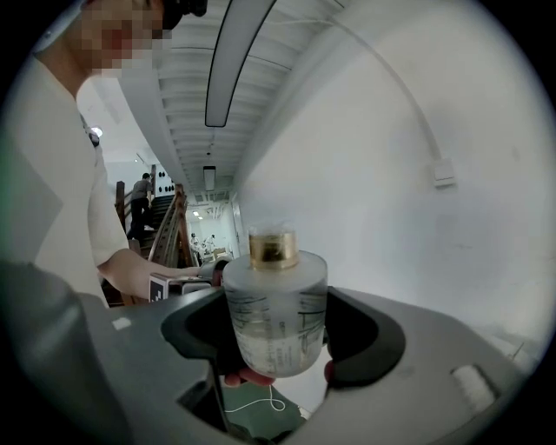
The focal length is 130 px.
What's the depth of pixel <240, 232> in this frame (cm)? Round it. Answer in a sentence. Pixel <240, 232> is at a depth of 330 centimeters.
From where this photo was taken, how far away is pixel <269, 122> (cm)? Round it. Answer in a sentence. The camera sees pixel <269, 122> at a depth of 126 centimeters.
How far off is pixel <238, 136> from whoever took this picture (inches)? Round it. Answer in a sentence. Relative to the camera, pixel <238, 136> sits at a depth of 68 inches.
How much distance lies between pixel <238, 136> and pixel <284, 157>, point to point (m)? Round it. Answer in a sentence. From pixel <238, 136> to pixel <284, 157> it is 1.13 meters.
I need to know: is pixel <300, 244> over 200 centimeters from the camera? No.
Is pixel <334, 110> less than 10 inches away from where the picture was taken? No.
